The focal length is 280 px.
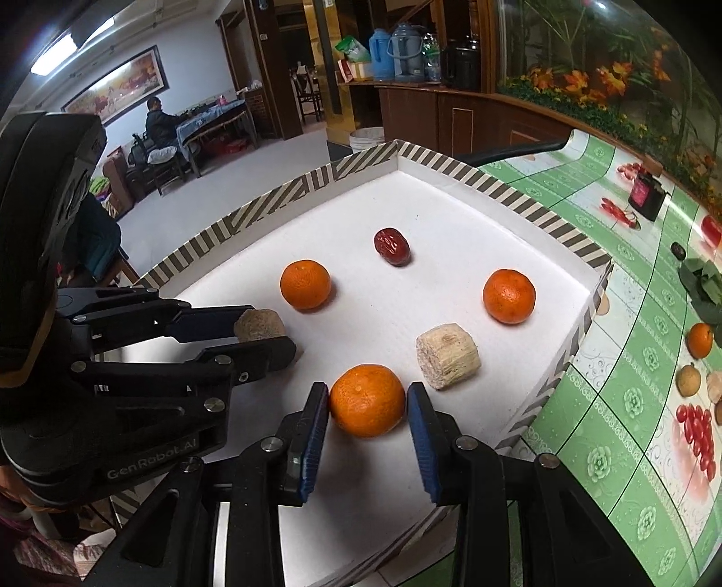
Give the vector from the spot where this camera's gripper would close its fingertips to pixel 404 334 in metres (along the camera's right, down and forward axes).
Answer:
(0.023, -0.029, 0.028)

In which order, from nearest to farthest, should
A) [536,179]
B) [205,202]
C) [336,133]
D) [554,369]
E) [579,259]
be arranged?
[554,369] < [579,259] < [536,179] < [336,133] < [205,202]

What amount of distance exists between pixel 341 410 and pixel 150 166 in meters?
4.068

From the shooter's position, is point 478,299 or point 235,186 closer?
point 478,299

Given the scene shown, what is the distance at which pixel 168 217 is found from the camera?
2166 mm

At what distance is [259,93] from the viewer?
249.5 centimetres

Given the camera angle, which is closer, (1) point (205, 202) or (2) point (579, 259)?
(2) point (579, 259)

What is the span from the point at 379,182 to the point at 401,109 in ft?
4.461

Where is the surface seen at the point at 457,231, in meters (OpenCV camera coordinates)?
(0.075, -0.071, 0.204)

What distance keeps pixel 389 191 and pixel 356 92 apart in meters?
1.867

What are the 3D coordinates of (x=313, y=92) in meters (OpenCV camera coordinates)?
(-0.730, -3.375, 3.025)

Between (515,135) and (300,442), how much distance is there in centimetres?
142.7

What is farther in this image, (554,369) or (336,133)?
(336,133)

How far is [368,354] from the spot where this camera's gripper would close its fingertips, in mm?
30

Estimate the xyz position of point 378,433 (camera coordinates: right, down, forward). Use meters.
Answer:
(0.006, 0.048, 0.113)

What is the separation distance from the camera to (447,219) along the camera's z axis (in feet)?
0.699

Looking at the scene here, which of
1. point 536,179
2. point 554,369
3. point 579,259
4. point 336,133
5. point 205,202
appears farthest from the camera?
point 205,202

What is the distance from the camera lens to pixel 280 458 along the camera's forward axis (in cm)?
7.4

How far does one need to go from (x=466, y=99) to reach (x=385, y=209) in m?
1.265

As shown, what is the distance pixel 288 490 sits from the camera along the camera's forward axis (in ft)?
0.212

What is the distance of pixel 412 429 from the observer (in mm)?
105

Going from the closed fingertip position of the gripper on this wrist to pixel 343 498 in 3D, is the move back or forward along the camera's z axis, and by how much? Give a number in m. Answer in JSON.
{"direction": "back", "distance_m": 0.019}

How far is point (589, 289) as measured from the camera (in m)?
0.157

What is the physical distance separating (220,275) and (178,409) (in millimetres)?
155

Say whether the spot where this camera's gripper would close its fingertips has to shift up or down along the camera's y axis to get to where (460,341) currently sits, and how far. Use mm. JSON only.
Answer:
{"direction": "up", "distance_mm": 27}

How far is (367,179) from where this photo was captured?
24.8cm

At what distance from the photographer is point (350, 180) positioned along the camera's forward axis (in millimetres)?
237
